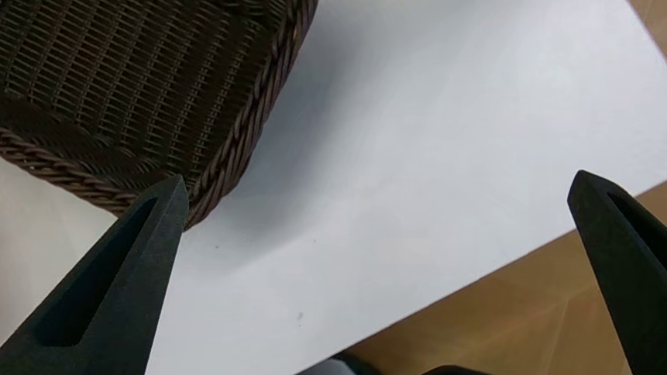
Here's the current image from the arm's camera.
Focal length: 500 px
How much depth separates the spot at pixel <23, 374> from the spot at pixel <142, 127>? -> The spot at pixel <142, 127> is 30.4 cm farther back.
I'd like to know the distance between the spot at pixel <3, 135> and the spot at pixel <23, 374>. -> My estimate is 25.5 cm.
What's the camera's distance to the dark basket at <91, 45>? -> Depth: 38.3 cm.
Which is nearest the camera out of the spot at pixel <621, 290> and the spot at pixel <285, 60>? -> Closer: the spot at pixel <621, 290>
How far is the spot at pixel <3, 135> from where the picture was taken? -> Its depth is about 27.5 cm.
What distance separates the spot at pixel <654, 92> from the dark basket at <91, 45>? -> Around 40.7 cm, point to point.
